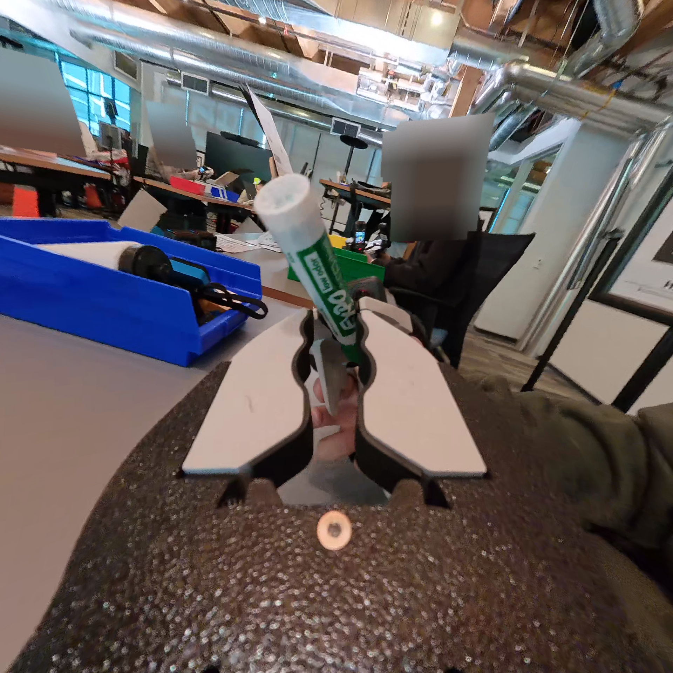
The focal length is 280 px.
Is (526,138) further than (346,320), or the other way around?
(526,138)

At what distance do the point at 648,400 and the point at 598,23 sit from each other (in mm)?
3260

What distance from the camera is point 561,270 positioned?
3.33 metres

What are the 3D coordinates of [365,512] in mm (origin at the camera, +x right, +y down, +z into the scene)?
(5, 32, 51)

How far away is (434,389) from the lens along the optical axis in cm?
8.3

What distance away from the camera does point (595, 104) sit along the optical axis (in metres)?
2.59

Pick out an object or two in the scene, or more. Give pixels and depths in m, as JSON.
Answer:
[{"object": "olive sleeve", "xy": [564, 455], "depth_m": 0.261}, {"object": "white marker", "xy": [309, 262], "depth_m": 0.102}, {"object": "grey table", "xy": [73, 400], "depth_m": 0.259}, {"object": "green bin", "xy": [360, 267], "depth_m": 0.817}, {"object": "blue bin", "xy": [109, 309], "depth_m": 0.319}]

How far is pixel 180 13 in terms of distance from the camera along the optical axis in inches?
182.14

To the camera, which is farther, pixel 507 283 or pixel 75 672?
pixel 507 283

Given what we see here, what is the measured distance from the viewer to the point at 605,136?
2954mm

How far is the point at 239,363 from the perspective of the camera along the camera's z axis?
92mm

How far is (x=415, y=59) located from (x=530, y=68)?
110.6 cm

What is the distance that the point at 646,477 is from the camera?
24.4 centimetres

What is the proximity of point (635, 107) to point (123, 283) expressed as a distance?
4.20 metres

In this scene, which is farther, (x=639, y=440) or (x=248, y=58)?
(x=248, y=58)

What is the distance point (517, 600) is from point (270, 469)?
0.162 feet

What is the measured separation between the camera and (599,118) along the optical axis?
2.73m

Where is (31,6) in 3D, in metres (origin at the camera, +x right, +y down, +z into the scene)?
(-4.932, -5.328, 4.558)
